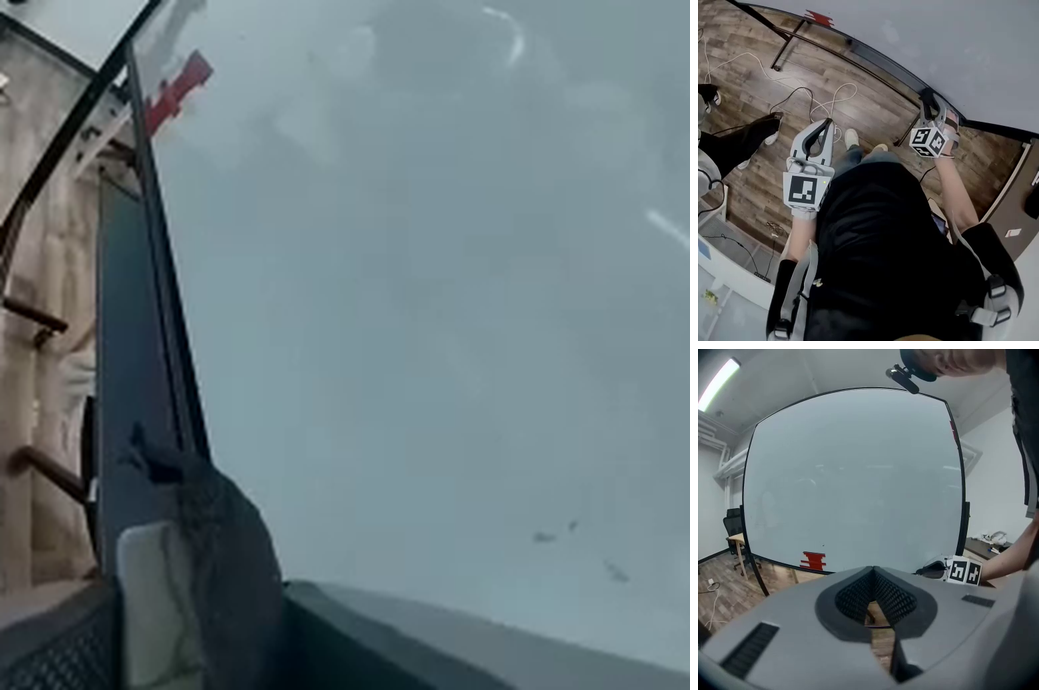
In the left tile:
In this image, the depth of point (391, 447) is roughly 14 centimetres.
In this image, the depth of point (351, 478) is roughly 15 centimetres.
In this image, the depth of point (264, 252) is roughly 22 centimetres.
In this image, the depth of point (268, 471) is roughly 17 centimetres.
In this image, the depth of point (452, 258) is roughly 16 centimetres.
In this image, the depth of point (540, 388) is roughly 13 centimetres.
